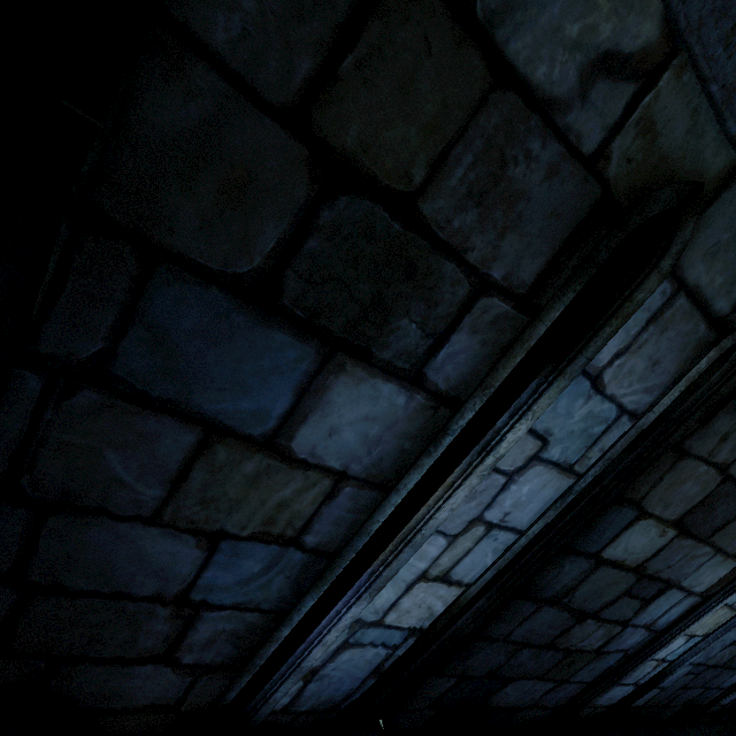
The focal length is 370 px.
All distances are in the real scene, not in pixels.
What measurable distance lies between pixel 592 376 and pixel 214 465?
5.23ft

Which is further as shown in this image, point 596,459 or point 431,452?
point 596,459

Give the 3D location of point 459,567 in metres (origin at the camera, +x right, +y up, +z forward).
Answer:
(0.51, -1.11, 2.05)

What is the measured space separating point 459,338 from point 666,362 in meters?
1.10

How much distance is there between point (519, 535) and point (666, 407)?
41.4 inches

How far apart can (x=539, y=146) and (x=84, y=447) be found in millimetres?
1686

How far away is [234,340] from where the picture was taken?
44.7 inches

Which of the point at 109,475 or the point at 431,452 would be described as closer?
the point at 109,475

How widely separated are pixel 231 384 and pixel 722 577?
4.44 metres

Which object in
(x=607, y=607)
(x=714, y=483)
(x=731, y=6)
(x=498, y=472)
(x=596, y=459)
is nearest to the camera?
(x=731, y=6)

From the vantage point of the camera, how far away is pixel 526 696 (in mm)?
3342

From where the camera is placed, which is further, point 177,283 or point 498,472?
point 498,472

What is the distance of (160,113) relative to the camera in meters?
0.84

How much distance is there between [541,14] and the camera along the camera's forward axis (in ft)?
3.07

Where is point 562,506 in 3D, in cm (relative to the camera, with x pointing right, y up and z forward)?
(106, -75, 200)

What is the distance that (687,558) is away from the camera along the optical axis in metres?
2.80

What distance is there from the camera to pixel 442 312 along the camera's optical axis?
4.16 ft

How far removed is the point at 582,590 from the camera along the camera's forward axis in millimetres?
2615

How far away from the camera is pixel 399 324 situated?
1.25m

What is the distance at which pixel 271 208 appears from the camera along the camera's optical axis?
3.24 feet

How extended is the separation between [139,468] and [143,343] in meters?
0.48

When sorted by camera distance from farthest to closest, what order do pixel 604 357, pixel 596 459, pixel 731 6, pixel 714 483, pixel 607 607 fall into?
pixel 607 607 > pixel 714 483 > pixel 596 459 > pixel 604 357 > pixel 731 6

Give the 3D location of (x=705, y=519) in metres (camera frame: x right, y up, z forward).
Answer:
(2.34, -1.05, 2.55)
